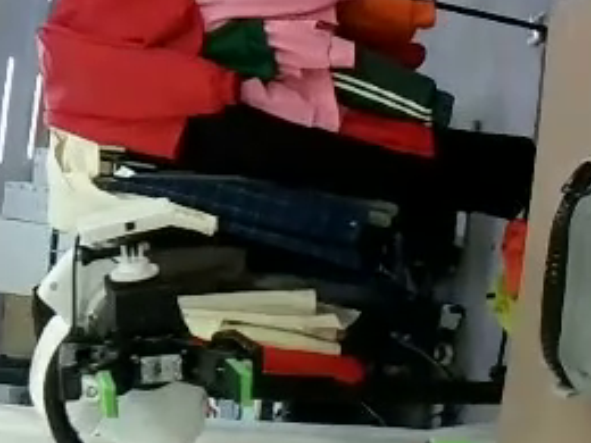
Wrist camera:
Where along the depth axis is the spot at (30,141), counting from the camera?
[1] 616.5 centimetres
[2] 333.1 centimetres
1
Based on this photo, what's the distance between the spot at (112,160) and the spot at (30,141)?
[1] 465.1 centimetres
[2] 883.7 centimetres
1
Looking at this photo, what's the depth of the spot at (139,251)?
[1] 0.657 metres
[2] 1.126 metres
1
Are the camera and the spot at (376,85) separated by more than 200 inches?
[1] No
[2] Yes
1
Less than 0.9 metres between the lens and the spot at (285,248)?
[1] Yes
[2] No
2
